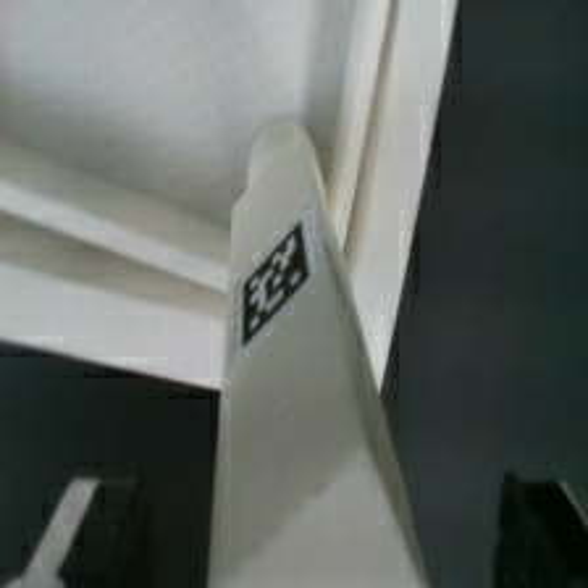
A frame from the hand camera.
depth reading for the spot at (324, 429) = 2.8in.
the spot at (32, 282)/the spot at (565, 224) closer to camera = The spot at (32, 282).
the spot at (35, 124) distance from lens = 7.0in.
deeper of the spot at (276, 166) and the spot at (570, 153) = The spot at (570, 153).
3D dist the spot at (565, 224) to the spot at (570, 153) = 0.8in.
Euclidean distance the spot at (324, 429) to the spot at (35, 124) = 6.5in.
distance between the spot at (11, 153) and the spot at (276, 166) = 4.6in.
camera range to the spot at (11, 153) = 7.0in.
